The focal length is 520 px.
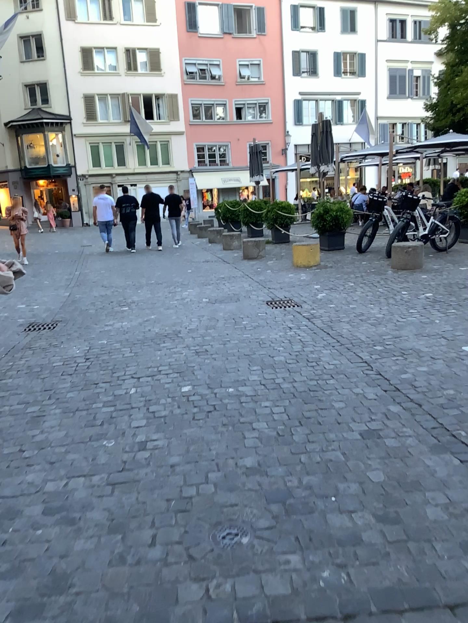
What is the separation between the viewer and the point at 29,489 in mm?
2422

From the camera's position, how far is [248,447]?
2660 millimetres

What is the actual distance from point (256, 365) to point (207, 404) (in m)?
0.84

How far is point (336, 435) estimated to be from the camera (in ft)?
9.02

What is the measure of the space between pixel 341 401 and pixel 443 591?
1.63 meters

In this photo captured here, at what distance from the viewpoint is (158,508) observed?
217 centimetres

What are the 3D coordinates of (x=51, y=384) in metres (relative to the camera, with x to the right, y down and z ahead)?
(-1.37, 0.60, 3.92)

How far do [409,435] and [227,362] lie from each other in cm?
175

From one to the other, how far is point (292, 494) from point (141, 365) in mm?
2282

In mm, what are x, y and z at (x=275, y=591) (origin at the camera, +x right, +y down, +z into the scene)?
(136, 919, 1661)

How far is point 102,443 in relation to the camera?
2.84 metres

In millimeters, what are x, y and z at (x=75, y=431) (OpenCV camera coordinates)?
(-920, 738, 3033)

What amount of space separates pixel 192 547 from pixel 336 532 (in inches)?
21.1

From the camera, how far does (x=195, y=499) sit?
2219 millimetres

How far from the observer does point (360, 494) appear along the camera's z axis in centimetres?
218

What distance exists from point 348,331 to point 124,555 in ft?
11.1

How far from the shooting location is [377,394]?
131 inches

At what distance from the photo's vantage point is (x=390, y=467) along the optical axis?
7.84 ft
